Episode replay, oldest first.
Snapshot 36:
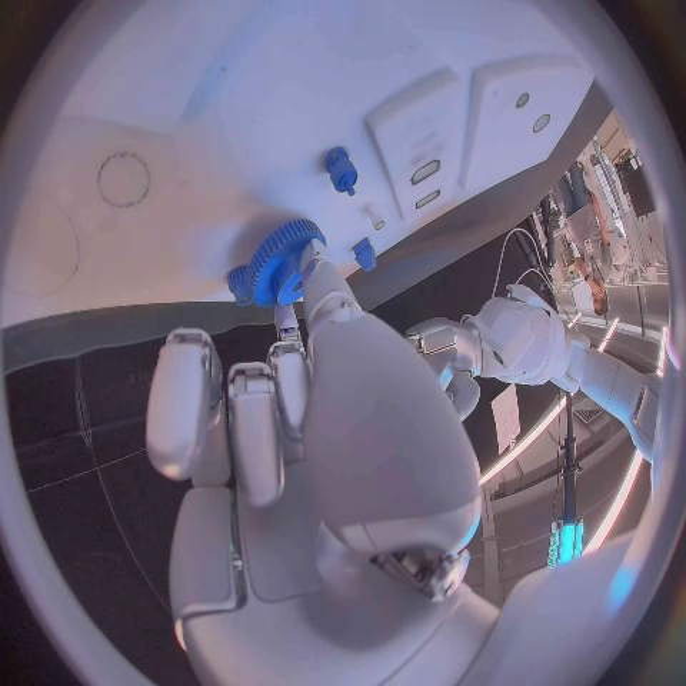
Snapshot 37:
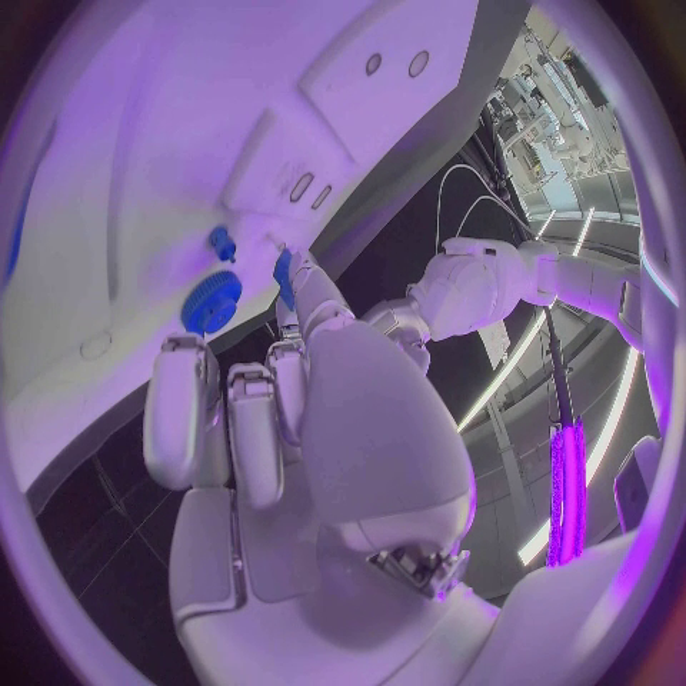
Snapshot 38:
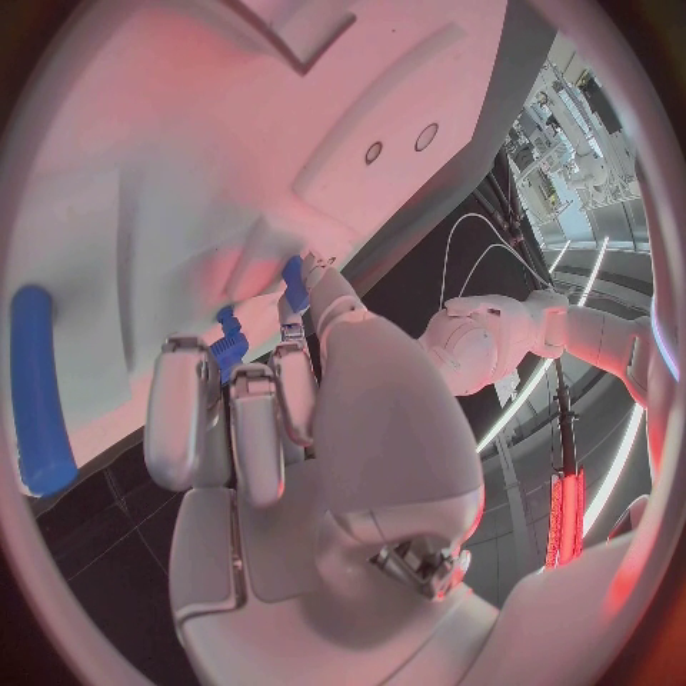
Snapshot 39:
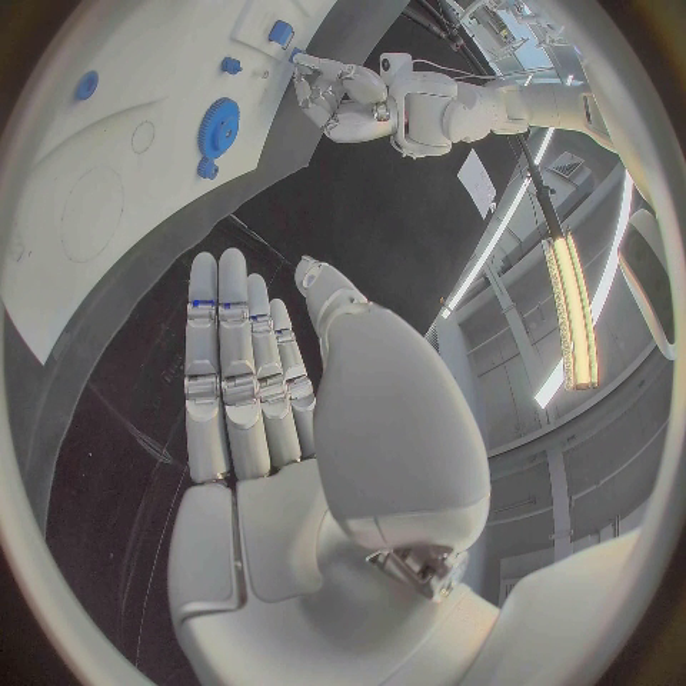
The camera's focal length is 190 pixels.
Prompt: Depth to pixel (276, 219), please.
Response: 94.8 centimeters

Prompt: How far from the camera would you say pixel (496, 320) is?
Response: 225.3 centimeters

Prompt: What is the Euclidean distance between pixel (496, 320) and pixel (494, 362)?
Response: 49.5 centimeters

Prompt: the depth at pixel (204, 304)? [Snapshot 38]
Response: 10.5 centimeters

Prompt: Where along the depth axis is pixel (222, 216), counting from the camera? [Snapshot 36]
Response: 8.8 centimeters

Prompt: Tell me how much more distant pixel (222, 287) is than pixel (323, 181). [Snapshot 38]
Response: 2.2 centimeters

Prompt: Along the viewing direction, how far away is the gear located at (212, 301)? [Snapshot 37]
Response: 13.7 centimeters

